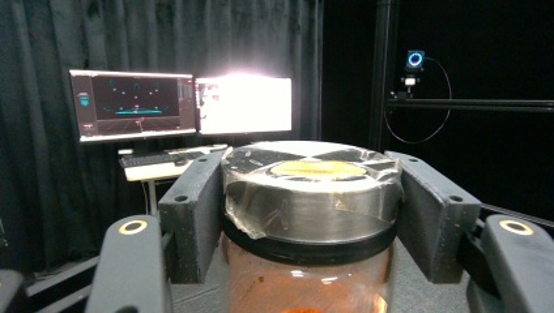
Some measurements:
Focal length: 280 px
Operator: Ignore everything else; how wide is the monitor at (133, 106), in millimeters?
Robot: 376
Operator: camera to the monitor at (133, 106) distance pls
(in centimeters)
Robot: 164.2
